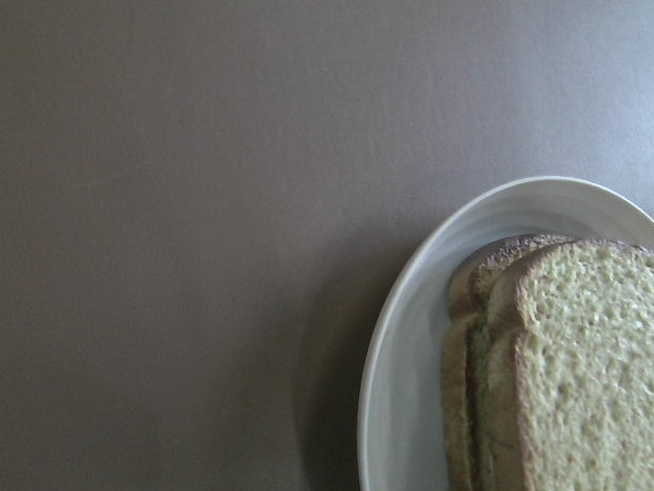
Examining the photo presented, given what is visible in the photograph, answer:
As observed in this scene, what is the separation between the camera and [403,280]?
174mm

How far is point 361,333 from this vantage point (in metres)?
0.197

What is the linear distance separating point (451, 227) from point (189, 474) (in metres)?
0.129

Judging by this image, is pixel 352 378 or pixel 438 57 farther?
pixel 438 57

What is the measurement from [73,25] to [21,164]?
0.169ft

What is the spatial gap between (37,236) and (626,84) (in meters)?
0.300

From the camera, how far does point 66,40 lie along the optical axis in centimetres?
16.6

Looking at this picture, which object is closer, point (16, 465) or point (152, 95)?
point (16, 465)

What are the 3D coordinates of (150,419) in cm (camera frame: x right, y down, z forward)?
(-5.9, 5.8, 16.4)

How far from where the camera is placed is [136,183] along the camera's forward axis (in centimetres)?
17.0

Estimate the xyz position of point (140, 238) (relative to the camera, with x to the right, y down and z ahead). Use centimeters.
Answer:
(-6.4, -0.2, 16.9)

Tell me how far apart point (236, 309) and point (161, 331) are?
0.027 m

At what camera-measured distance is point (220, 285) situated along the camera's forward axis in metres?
0.178

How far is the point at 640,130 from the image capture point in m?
0.276

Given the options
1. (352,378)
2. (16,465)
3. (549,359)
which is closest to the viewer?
(16,465)

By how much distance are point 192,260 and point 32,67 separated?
0.082m

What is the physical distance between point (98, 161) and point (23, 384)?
0.245ft

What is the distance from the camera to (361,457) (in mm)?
161

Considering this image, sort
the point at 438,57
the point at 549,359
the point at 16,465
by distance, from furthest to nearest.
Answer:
1. the point at 438,57
2. the point at 549,359
3. the point at 16,465

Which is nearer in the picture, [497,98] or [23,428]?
[23,428]

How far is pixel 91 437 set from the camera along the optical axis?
0.157 metres

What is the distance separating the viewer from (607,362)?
0.177m

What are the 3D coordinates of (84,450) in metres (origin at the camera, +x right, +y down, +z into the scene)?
(-0.077, 0.065, 0.156)
